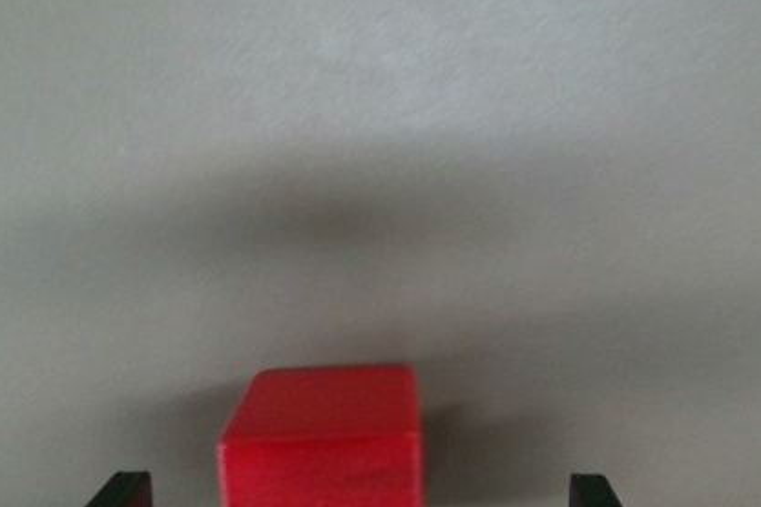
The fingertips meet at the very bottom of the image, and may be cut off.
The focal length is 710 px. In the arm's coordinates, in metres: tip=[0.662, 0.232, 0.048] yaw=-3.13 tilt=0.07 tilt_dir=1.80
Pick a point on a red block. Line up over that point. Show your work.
Red block: at (323, 489)
Where the gripper would land: (365, 462)
Error right in the image ≈ -0.010 m
Error up in the image ≈ -0.008 m
Image right, in the arm's axes = (cos(yaw), sin(yaw)) = (cos(-3.13), sin(-3.13)) = (-1.000, -0.012)
Image up, in the arm's axes = (-sin(yaw), cos(yaw)) = (0.012, -1.000)
Move = error right × image right + error up × image up = -0.010 × (-1.000, -0.012) + (-0.008) × (0.012, -1.000) = (0.010, 0.008) m
Target = tip + move = (0.662, 0.232) + (0.010, 0.008) = (0.672, 0.240) m
Length of the move = √(0.010² + 0.008²) = 0.013 m
Lined up to begin with (within 0.02 m)? 0.013 < 0.02, so yes
